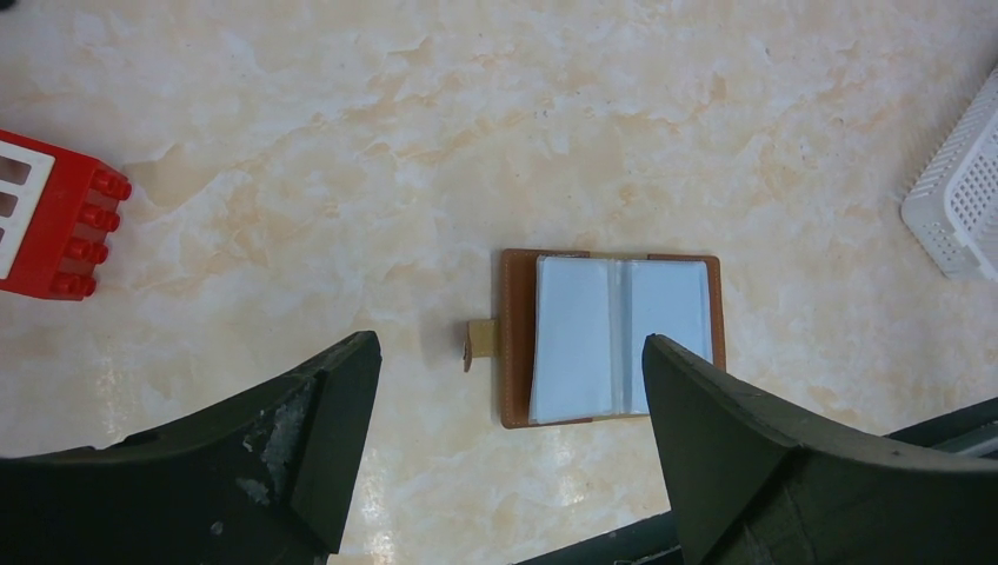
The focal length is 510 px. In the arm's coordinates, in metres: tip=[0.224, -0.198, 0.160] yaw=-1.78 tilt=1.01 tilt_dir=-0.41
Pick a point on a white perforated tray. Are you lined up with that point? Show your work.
White perforated tray: pixel (962, 241)
Spot straight below the gripper: (426, 343)
Gap right in the picture ≈ 0.387 m
Gap up in the picture ≈ 0.077 m
Picture right, in the arm's axes = (cos(yaw), sin(yaw)) = (cos(-1.78), sin(-1.78)) = (-0.208, -0.978)
Picture up, in the arm's axes = (-sin(yaw), cos(yaw)) = (0.978, -0.208)
Move = gap right × picture right + gap up × picture up = 0.387 × (-0.208, -0.978) + 0.077 × (0.978, -0.208) = (-0.005, -0.395) m
Goal = tip + move = (0.224, -0.198) + (-0.005, -0.395) = (0.219, -0.593) m
Length of the move = √((-0.005)² + (-0.395)²) = 0.395 m
Lined up (within 0.02 m)? 0.395 ≥ 0.02, so no
